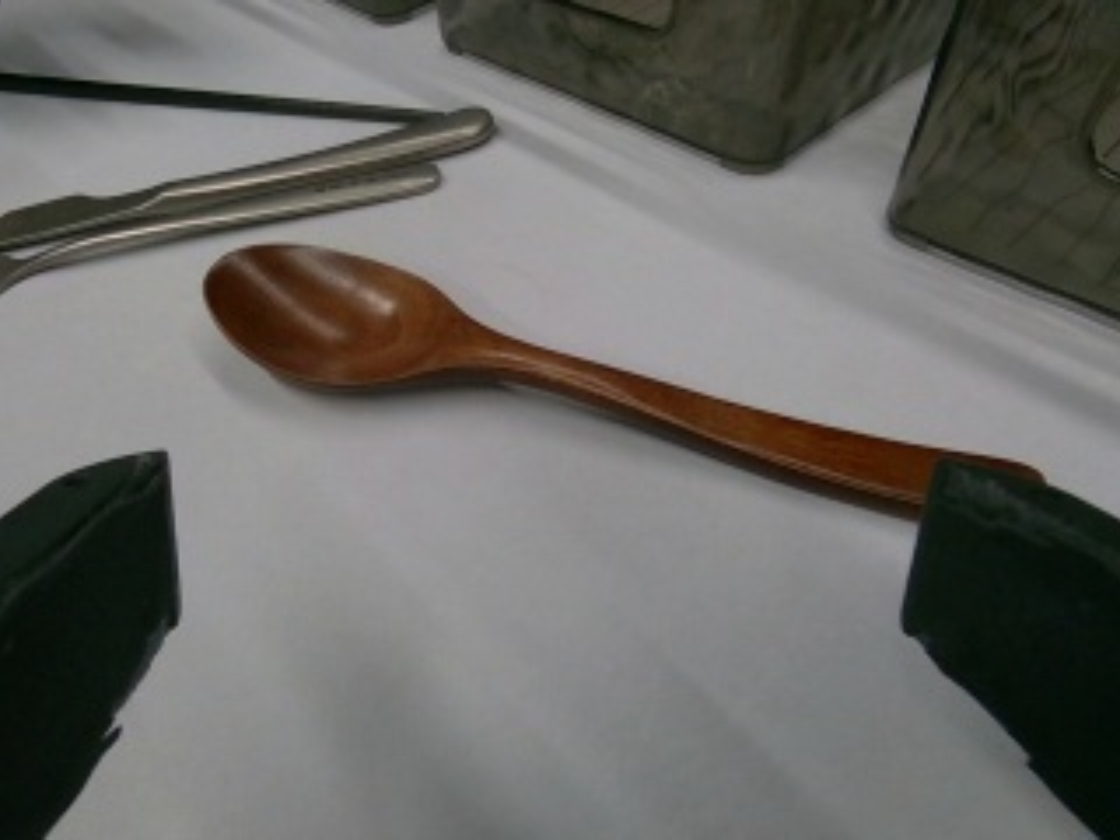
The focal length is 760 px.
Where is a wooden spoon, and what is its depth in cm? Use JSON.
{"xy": [456, 344], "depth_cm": 17.0}
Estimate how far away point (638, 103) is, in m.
0.23
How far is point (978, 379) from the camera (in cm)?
15.6
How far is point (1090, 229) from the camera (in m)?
0.16
